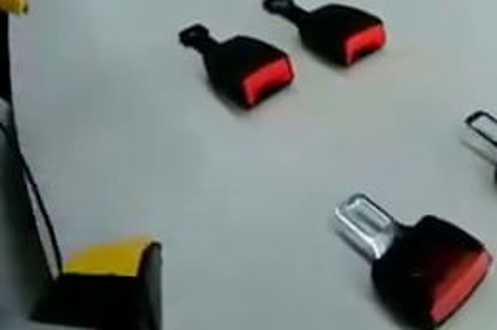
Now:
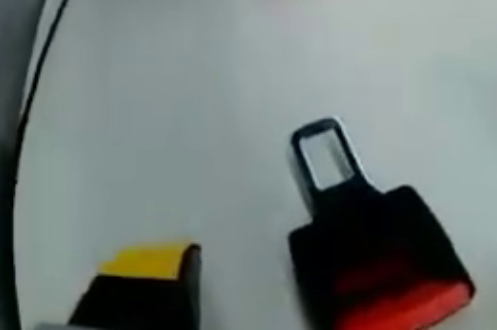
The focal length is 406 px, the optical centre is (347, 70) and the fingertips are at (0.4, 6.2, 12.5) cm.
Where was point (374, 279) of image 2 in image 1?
[433, 270]
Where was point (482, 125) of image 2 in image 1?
[446, 174]
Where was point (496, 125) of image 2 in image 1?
[453, 172]
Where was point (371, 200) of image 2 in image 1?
[410, 229]
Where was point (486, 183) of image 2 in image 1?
[462, 206]
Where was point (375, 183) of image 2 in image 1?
[404, 222]
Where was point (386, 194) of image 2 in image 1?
[416, 225]
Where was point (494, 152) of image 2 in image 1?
[457, 188]
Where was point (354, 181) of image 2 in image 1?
[391, 224]
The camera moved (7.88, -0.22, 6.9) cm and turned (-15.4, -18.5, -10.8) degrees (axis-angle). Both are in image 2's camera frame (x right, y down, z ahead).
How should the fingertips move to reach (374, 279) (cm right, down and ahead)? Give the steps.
In image 1: (433, 270)
Lens distortion: large, but it has little effect on this depth
Corrected for the turn = (433, 270) rotated by (15.4, 18.5, 10.8) degrees = (537, 186)
Parallax in x = 537 - 374 = 163 px
Pixels from centre = 537 - 347 = 190 px
Depth = (focal length * move right - pixels from centre * move ahead) / parallax = (406 * 7.88 - 190 * 6.9) / 163 = (3199.28 - 1311) / 163 = 1888.28 / 163 = 11.6 cm
Right of the camera: about 0.8 cm
Down from the camera: about 6.6 cm
Offset = (right, down, depth) - fingertips = (0.8, 6.6, 11.6) - (0.4, 6.2, 12.5) = (0.4, 0.4, -0.9) cm
Would closing now pinch that exact spot? yes
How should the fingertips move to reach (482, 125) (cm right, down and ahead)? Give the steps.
In image 1: (446, 174)
Lens distortion: small
Corrected for the turn = (446, 174) rotated by (15.4, 18.5, 10.8) degrees = (581, 100)
Parallax in x = 581 - 482 = 99 px
Pixels from centre = 581 - 347 = 234 px
Depth = (focal length * move right - pixels from centre * move ahead) / parallax = (406 * 7.88 - 234 * 6.9) / 99 = (3199.28 - 1614.6) / 99 = 1584.68 / 99 = 16.0 cm
Right of the camera: about 5.6 cm
Down from the camera: about 2.3 cm
Offset = (right, down, depth) - fingertips = (5.6, 2.3, 16.0) - (0.4, 6.2, 12.5) = (5.2, -3.9, 3.5) cm
Would closing now pinch that exact spot? no
